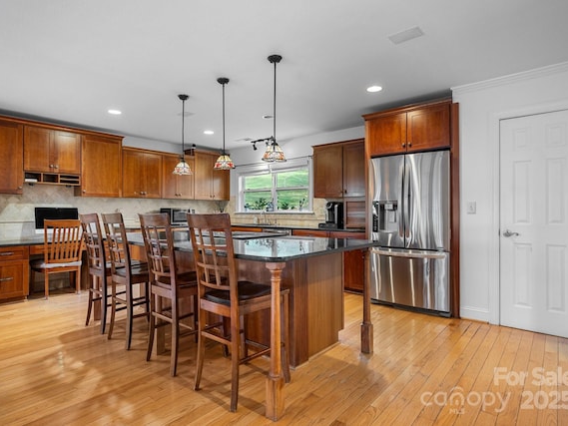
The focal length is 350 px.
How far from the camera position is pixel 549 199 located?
328cm

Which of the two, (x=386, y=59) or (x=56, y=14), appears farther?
(x=386, y=59)

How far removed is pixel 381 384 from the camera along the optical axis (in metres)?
2.33

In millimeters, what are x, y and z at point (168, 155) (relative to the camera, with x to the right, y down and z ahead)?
(-2160, -1079, 6480)

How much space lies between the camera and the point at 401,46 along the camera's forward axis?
9.29 ft

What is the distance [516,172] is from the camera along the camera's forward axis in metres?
3.45

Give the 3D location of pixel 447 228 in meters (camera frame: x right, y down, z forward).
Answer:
(1.76, 0.17, 3.79)

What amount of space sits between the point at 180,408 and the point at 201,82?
9.62 feet

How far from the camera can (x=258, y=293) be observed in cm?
223

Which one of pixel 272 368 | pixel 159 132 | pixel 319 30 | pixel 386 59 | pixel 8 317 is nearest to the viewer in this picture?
pixel 272 368

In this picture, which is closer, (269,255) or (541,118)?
(269,255)

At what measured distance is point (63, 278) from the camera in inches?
209

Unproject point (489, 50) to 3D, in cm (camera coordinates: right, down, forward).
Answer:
(169, -134, 292)

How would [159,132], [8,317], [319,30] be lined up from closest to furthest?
[319,30] < [8,317] < [159,132]

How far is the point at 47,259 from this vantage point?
14.6ft

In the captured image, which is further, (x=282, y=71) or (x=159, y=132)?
(x=159, y=132)

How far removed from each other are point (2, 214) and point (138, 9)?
13.6ft

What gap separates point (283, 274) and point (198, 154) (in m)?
4.91

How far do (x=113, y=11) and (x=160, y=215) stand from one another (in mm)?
1378

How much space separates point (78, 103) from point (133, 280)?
260 cm

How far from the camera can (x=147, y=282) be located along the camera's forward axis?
312cm

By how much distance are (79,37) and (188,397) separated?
2678mm

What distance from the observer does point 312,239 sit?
3.21 metres
